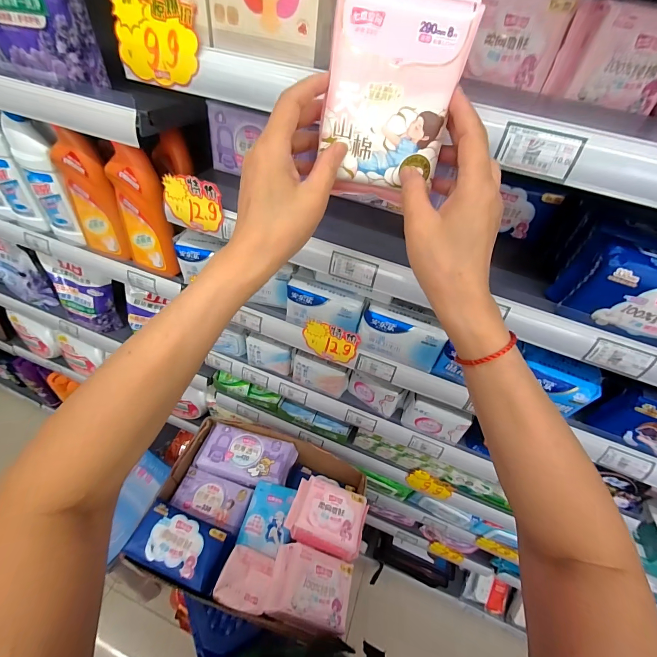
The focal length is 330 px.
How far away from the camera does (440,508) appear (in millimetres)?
859

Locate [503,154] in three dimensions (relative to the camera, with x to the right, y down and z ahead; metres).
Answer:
(0.156, -0.155, 0.296)

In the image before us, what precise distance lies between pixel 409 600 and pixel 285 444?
890 millimetres

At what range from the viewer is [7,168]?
2.006 feet

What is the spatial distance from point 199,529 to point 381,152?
61.3cm

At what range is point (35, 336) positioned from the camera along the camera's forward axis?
1.121 m

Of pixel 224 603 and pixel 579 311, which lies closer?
pixel 579 311

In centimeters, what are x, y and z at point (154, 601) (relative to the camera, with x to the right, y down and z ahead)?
(-60.4, 95.0, 115.4)

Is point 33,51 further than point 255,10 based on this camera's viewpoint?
Yes

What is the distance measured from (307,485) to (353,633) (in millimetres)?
1045

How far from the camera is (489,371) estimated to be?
9.24 inches

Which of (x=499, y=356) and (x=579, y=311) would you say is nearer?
(x=499, y=356)

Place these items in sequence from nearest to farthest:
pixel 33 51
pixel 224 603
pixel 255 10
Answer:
pixel 255 10, pixel 33 51, pixel 224 603

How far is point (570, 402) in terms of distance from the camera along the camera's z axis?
46.0 cm

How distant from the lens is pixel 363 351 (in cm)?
55.2

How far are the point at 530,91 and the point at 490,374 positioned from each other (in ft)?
1.151

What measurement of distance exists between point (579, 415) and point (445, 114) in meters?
0.488

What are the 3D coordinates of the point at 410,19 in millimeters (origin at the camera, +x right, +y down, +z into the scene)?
(55, -207, 222)

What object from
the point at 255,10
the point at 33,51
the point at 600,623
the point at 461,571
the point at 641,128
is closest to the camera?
the point at 600,623

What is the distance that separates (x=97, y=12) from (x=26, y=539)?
578 millimetres

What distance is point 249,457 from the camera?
69.3 cm

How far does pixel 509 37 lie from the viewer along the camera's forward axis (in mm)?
354

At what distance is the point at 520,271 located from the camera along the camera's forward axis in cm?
51.7
